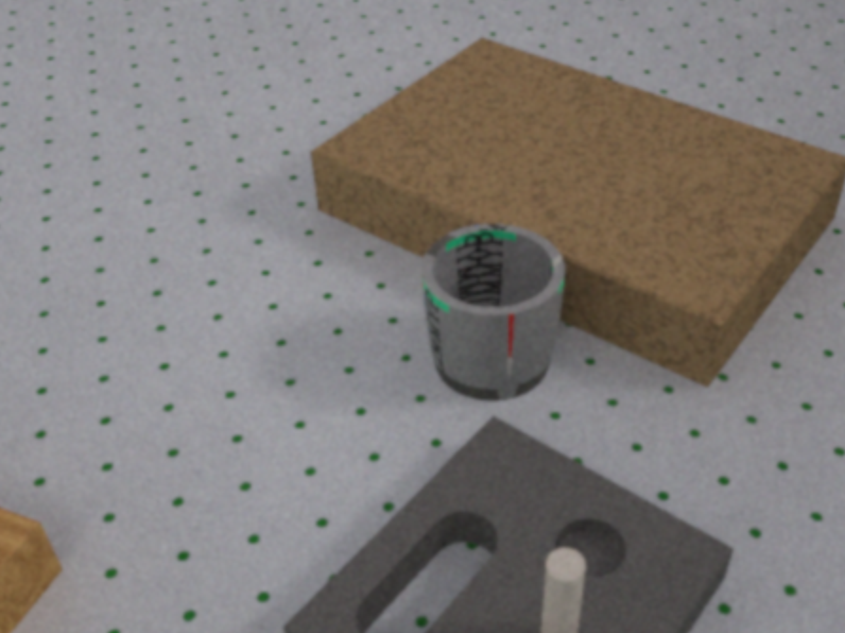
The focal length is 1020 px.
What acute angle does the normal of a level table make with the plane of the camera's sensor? about 42°
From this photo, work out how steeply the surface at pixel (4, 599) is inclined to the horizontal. about 90°
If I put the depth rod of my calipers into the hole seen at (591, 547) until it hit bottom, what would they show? about 4 mm
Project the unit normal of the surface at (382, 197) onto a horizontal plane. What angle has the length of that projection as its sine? about 90°
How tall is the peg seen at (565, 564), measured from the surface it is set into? about 26 mm
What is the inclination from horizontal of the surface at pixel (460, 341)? about 88°
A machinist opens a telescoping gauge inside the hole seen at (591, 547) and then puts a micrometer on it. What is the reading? about 15 mm
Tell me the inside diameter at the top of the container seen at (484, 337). about 31 mm
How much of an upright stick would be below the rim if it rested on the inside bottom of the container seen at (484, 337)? about 28 mm
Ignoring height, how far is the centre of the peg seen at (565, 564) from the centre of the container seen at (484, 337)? about 94 mm
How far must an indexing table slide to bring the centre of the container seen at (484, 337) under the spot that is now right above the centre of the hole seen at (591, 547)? about 74 mm
